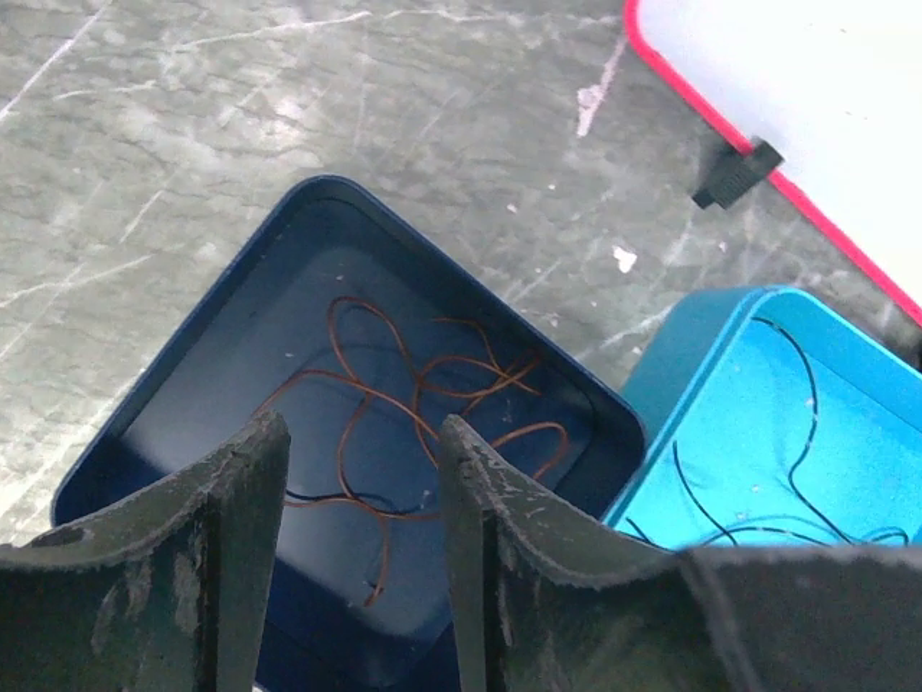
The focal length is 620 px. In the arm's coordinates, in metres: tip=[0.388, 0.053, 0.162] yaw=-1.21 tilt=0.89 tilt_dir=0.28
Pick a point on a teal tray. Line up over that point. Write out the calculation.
Teal tray: at (873, 476)
Where the gripper would land: (343, 384)
Error right in the image ≈ 0.283 m
Error up in the image ≈ -0.049 m
Image right, in the arm's axes = (cos(yaw), sin(yaw)) = (cos(-1.21), sin(-1.21)) = (0.353, -0.936)
Image up, in the arm's axes = (-sin(yaw), cos(yaw)) = (0.936, 0.353)
Move = error right × image right + error up × image up = 0.283 × (0.353, -0.936) + (-0.049) × (0.936, 0.353) = (0.054, -0.282) m
Target = tip + move = (0.388, 0.053) + (0.054, -0.282) = (0.442, -0.229) m
Length of the move = √(0.054² + (-0.282)²) = 0.287 m
Lined up before the move (within 0.02 m)? 0.287 ≥ 0.02, so no
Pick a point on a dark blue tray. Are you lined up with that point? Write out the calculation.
Dark blue tray: at (211, 361)
Where the gripper would land: (343, 384)
Error right in the image ≈ -0.063 m
Error up in the image ≈ 0.011 m
Image right, in the arm's axes = (cos(yaw), sin(yaw)) = (cos(-1.21), sin(-1.21)) = (0.353, -0.936)
Image up, in the arm's axes = (-sin(yaw), cos(yaw)) = (0.936, 0.353)
Move = error right × image right + error up × image up = -0.063 × (0.353, -0.936) + 0.011 × (0.936, 0.353) = (-0.012, 0.063) m
Target = tip + move = (0.388, 0.053) + (-0.012, 0.063) = (0.376, 0.116) m
Length of the move = √((-0.012)² + 0.063²) = 0.064 m
Lined up (within 0.02 m)? 0.064 ≥ 0.02, so no
